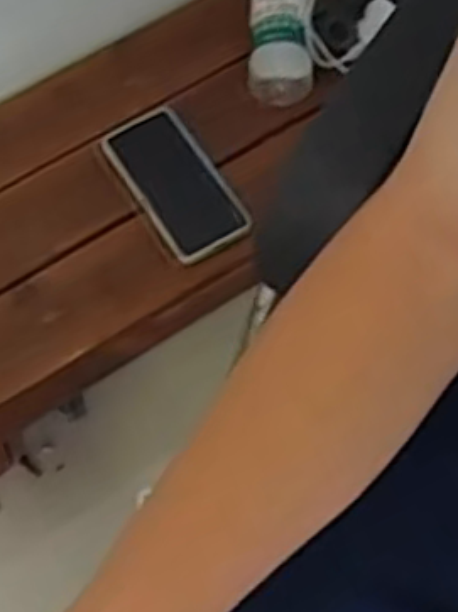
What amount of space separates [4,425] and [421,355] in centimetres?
59.8

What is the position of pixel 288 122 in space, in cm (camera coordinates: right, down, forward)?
(5.9, -18.3, 102.9)

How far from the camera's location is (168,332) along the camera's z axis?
39.29 inches

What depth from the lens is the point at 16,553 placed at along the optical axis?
1.067m

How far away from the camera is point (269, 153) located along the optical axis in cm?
101.4

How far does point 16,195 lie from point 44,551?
363 mm

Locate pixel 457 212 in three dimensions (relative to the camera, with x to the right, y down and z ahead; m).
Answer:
(0.085, -0.036, 0.393)

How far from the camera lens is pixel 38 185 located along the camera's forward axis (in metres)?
0.998

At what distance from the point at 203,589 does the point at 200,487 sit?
0.124ft

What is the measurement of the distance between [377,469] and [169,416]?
69.4 cm

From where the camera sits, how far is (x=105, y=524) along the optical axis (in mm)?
1097

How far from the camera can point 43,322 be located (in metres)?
0.939

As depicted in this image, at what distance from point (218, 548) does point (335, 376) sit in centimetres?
7.8

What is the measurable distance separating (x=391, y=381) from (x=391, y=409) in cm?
1.3

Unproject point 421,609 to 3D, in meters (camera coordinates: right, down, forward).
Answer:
(0.084, 0.131, 0.479)

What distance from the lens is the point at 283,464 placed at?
40.7cm

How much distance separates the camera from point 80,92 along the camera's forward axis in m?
1.044

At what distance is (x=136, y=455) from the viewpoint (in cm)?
111.7
